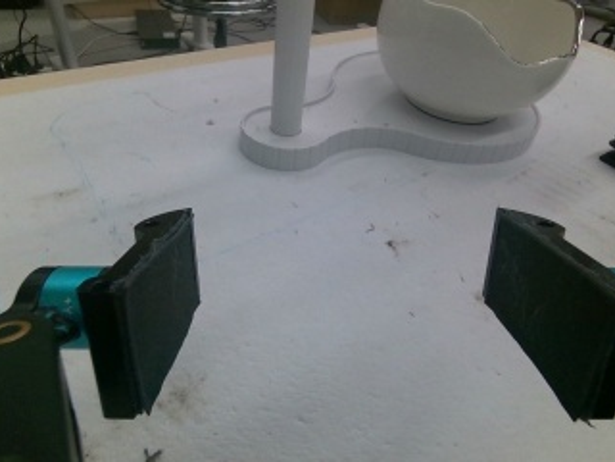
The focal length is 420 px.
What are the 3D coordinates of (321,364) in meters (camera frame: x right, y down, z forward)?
(0.006, 0.053, 0.166)

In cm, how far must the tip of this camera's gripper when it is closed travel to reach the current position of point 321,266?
9.2

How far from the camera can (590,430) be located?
0.519 ft

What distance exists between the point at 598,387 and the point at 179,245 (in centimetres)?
8.4

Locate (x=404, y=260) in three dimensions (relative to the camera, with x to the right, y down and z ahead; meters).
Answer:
(0.050, 0.015, 0.215)

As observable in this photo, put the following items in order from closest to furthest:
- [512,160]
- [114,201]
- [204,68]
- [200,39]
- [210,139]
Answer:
[114,201] < [210,139] < [512,160] < [204,68] < [200,39]

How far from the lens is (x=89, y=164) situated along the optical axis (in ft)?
0.801

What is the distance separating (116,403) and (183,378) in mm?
87

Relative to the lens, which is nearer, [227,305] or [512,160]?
[227,305]

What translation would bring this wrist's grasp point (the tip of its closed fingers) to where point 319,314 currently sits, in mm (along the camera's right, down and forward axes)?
(-4, 29, 71)

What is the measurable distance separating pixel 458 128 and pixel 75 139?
258 mm

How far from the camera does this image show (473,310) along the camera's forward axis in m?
0.196

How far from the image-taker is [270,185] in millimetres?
248

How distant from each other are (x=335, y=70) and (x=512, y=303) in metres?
0.303

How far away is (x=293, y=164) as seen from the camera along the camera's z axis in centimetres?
26.1

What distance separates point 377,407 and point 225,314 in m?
0.072

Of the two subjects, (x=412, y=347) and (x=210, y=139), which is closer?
(x=412, y=347)

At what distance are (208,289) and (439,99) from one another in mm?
203

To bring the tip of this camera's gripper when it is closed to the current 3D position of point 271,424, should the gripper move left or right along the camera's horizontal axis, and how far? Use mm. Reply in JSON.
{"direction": "left", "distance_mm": 22}

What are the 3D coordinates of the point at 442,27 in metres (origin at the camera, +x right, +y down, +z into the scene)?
(0.081, -0.121, 0.249)

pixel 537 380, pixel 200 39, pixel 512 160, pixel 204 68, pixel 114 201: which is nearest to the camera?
pixel 537 380

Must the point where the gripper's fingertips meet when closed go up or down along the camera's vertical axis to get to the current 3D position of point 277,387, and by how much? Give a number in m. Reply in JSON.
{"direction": "down", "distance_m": 0.052}

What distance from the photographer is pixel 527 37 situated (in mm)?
314

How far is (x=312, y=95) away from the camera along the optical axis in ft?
1.029

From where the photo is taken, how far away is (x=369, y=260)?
8.35 inches

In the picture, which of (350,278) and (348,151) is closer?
(350,278)

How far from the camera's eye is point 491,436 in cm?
15.3
